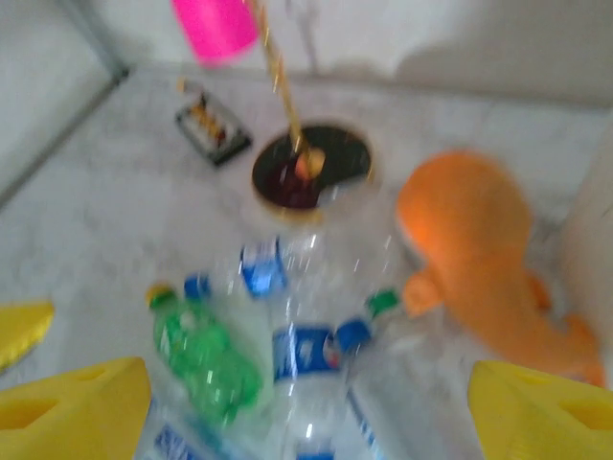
Which is shorter in length in real life, the bottle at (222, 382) or the blue cap at (351, 334)?
A) the blue cap
B) the bottle
=> A
The blue cap at (351, 334) is where the bottle has to end up. Which way does it move, left or right?
A) left
B) right
=> B
In the picture, would the bottle be moved right or left to get to the orange toy?
A) right
B) left
=> A
Which is it in the photo: is the blue cap at (351, 334) up or down from the orange toy?
A) down
B) up
=> A
Tell me whether the orange toy needs to go down or up in the image to reach the bottle.
A) down
B) up
=> A
